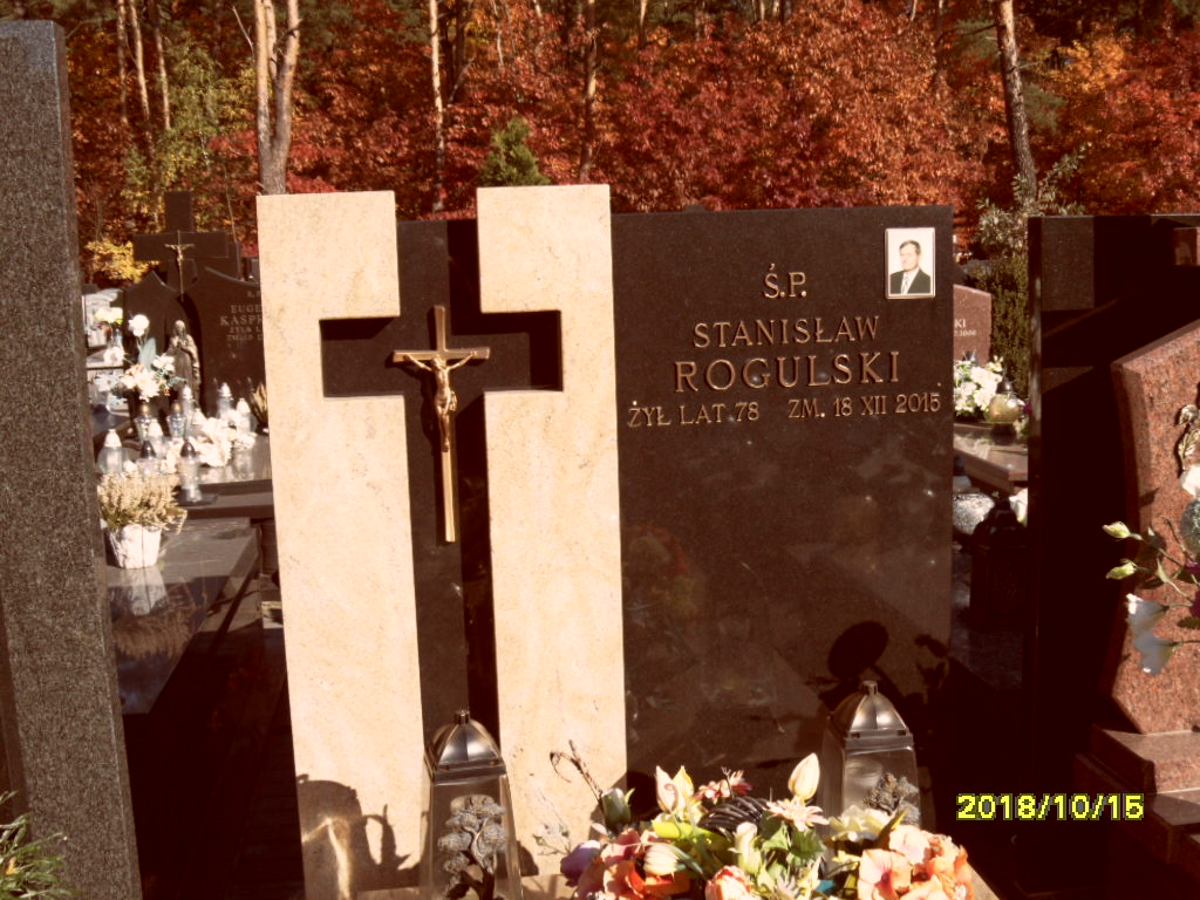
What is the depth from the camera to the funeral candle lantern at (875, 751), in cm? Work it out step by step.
Edges: (870, 679), (870, 808)
Actual size across the line of sight ~ 20.8 cm
Size in pixels = 808 - 679 = 129 px
Focal length ~ 1390 px
Depth = focal length * actual size / size in pixels = 1390 * 20.8 / 129 = 224.1 cm
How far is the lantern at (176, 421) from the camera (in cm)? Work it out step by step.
Edges: (174, 401), (178, 440)
Actual size across the line of sight ~ 18.2 cm
Size in pixels = sqrt((178 - 174)**2 + (440 - 401)**2) = 39 px
Depth = focal length * actual size / size in pixels = 1390 * 18.2 / 39 = 648.7 cm
